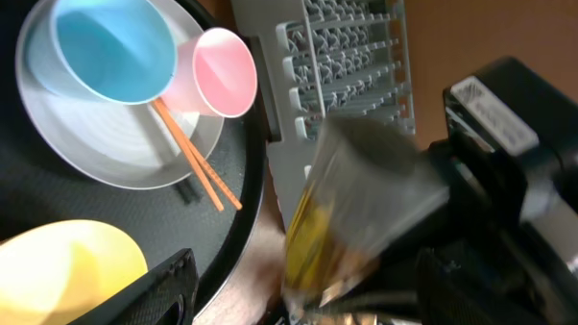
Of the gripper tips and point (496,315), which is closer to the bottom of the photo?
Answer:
point (496,315)
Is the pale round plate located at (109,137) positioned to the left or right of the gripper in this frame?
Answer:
left
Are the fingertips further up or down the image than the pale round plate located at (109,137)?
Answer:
down
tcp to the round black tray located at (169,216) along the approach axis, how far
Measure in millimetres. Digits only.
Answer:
193
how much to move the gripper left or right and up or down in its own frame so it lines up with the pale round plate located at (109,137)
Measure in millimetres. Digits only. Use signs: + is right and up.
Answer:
-174, -36
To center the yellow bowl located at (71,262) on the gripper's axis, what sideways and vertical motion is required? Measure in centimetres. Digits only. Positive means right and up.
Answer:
-18.9, -11.5
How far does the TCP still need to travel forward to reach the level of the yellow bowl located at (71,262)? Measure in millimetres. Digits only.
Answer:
113
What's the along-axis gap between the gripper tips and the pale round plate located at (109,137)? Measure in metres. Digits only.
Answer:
0.180
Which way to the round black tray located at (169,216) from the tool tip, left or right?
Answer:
left
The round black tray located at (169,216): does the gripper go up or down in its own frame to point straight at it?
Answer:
down
